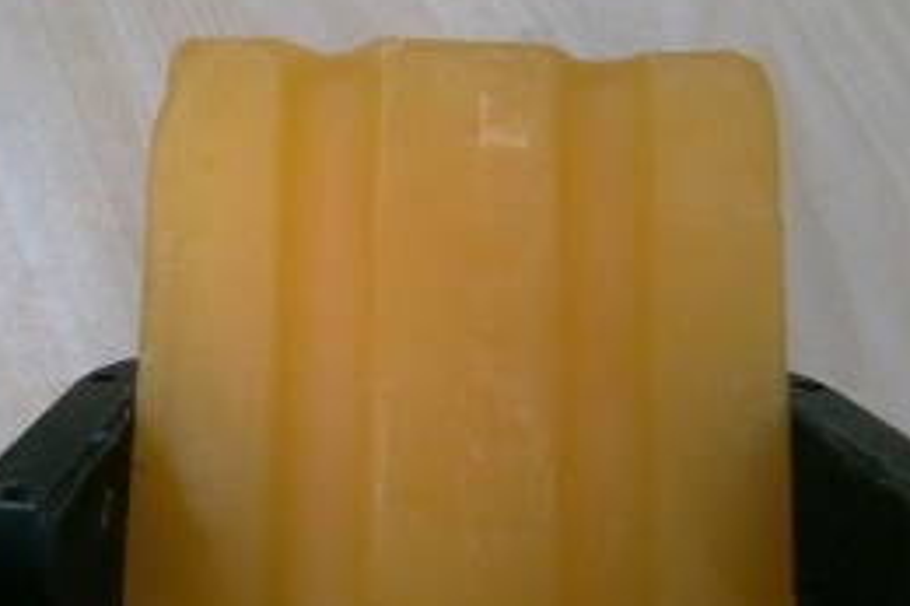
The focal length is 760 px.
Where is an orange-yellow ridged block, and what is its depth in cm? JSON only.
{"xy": [467, 411], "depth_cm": 7.6}
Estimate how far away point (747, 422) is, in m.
0.08
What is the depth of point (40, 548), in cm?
6.3
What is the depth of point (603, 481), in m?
0.08
